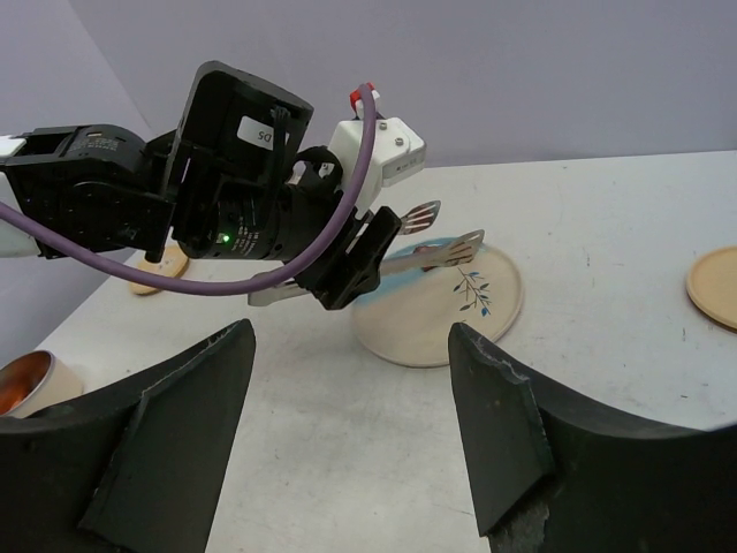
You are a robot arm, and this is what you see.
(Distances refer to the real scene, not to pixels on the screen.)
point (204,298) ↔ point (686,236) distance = 0.666 m
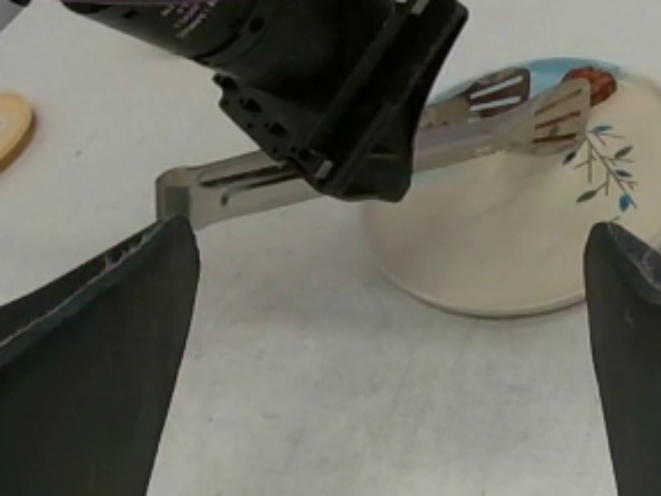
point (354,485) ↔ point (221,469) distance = 0.080 m
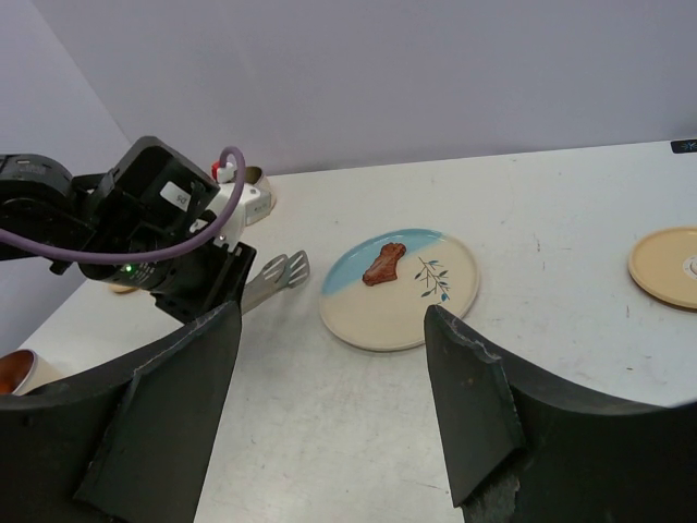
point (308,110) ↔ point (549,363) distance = 0.595 m
